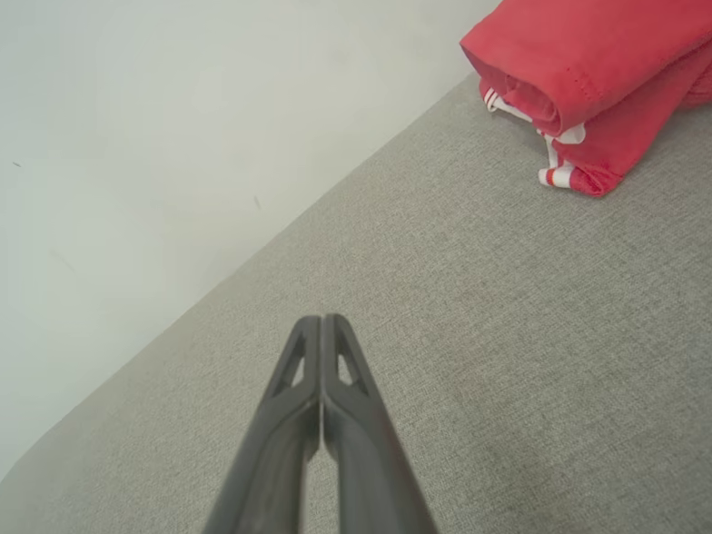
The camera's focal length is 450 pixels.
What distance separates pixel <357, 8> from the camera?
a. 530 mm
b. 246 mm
a. 530 mm
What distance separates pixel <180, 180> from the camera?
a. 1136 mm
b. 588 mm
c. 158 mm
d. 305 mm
b. 588 mm
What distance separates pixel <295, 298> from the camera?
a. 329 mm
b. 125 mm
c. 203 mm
a. 329 mm
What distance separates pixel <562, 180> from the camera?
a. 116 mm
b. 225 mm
b. 225 mm
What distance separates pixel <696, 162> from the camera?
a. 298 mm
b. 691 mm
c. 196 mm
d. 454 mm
c. 196 mm
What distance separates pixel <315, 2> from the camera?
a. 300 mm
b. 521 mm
b. 521 mm
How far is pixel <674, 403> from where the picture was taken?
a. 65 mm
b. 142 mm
b. 142 mm
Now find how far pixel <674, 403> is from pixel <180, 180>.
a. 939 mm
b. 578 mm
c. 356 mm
b. 578 mm
